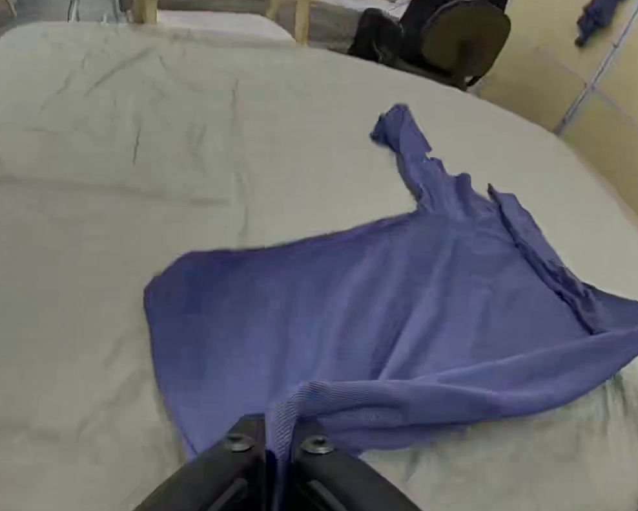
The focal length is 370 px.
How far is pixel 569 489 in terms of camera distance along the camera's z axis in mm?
286

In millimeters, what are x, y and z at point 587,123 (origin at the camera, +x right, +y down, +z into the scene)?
(1378, -661, 1479)

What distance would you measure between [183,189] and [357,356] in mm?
263

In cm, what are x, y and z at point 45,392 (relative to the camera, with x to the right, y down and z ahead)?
(-20.3, 10.4, 21.2)

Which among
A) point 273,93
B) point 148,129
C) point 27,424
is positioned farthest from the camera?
point 273,93

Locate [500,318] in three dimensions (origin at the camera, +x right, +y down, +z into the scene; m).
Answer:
(0.221, 0.075, 0.410)

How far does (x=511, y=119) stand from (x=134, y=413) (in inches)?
51.24

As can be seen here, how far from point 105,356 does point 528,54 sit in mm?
2515

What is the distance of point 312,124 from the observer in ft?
1.923

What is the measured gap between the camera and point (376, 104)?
29.10 inches

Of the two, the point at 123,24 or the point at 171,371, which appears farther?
the point at 123,24

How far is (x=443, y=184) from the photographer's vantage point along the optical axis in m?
0.557

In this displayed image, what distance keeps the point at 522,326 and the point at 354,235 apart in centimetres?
24.0

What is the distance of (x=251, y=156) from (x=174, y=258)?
202 mm

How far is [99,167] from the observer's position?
37.7 centimetres

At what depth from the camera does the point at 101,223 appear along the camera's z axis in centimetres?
32.8

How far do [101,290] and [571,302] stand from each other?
597 millimetres

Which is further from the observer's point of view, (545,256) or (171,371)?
(545,256)

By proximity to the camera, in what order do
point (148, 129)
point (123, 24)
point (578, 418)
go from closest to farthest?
point (578, 418) < point (148, 129) < point (123, 24)

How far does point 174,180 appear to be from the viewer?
0.401 m

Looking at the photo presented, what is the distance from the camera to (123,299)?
0.286 metres

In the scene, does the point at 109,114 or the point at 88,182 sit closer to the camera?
the point at 88,182

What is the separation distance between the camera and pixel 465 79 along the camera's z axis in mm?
1606
